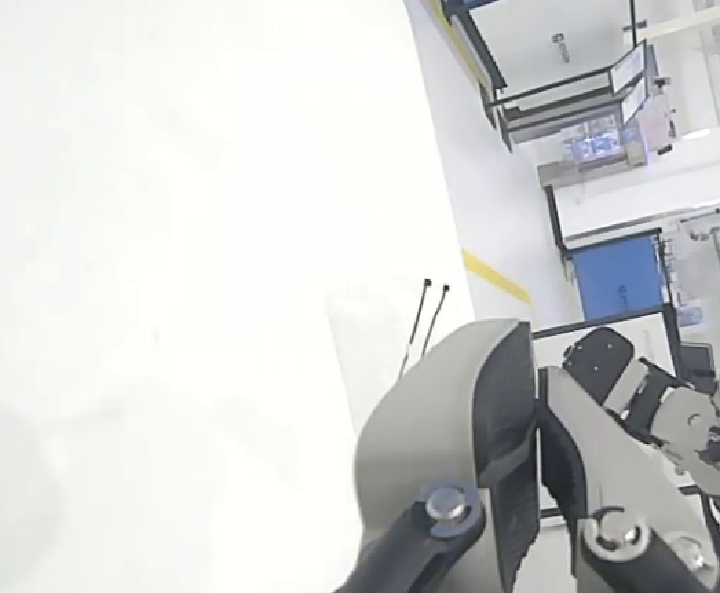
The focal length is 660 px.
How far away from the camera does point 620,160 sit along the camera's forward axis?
425.8 centimetres

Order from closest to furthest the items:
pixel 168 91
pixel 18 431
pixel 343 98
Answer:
pixel 18 431 → pixel 168 91 → pixel 343 98

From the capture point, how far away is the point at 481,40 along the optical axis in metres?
3.260

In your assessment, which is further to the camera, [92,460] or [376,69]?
[376,69]

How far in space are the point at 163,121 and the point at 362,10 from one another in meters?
0.309

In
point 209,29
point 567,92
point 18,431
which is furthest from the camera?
point 567,92

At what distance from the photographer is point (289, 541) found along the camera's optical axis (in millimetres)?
288

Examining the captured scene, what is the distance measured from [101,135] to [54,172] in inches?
1.18

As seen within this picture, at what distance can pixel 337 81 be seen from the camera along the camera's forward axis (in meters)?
0.476

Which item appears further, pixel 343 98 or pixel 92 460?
pixel 343 98

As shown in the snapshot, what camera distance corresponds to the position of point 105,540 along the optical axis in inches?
8.43

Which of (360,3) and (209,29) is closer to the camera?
(209,29)

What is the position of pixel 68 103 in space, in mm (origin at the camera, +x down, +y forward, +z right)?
(-64, 257, -95)

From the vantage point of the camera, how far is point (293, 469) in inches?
12.06

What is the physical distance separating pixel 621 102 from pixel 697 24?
1579mm

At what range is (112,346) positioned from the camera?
24.0 centimetres

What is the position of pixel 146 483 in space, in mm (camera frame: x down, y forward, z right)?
(65, 234, -70)

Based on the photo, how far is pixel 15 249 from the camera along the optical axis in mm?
222

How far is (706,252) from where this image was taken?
454.5cm

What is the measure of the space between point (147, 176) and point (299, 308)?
10.0 cm

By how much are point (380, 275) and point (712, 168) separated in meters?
4.247

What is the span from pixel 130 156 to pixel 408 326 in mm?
238

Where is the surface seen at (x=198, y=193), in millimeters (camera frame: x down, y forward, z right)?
(-43, 307, -66)
